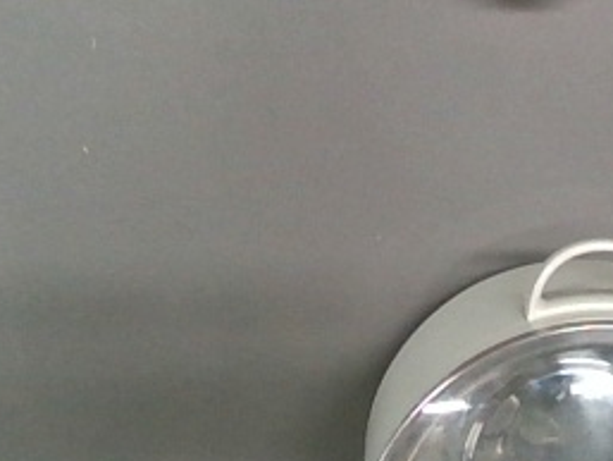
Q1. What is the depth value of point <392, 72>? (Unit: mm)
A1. 541 millimeters

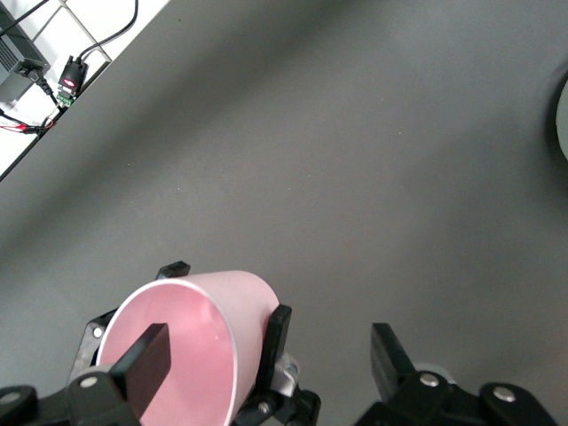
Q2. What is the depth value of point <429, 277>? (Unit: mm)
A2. 613 millimeters

